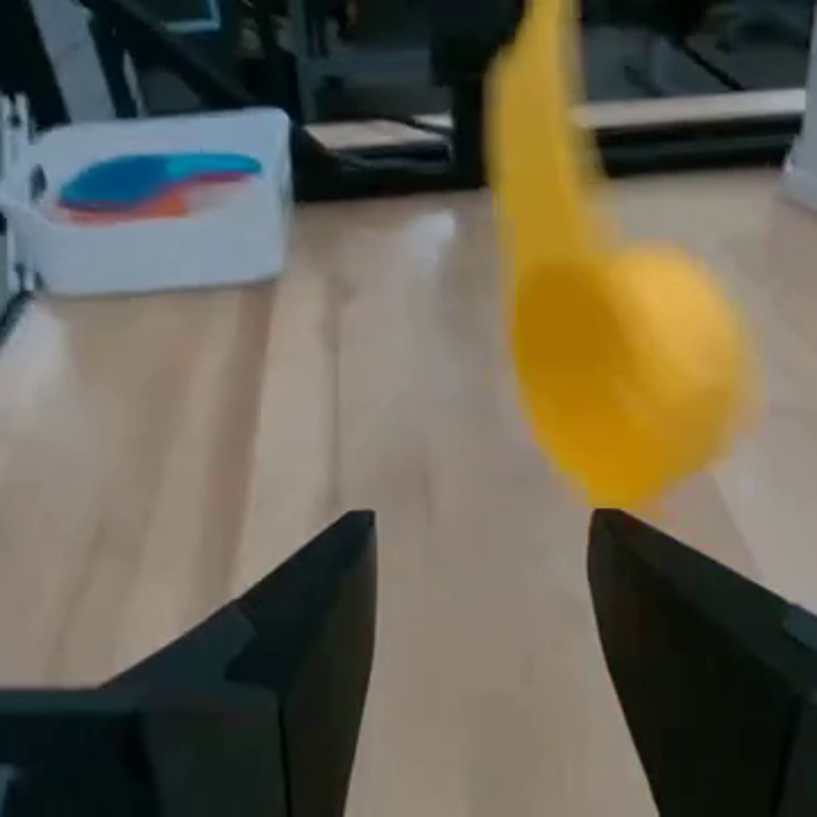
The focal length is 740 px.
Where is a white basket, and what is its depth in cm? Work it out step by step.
Location: (212, 248)
Endpoints: (5, 217), (288, 192)
Apparent size = sqrt((288 - 5)^2 + (217 - 192)^2) = 284 px
Actual size ≈ 18.8 cm
Depth = focal length * actual size / apparent size = 740 * 18.8 / 284 = 49.0 cm
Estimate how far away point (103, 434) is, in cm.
40.5
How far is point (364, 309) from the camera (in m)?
0.48
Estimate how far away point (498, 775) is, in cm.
25.1
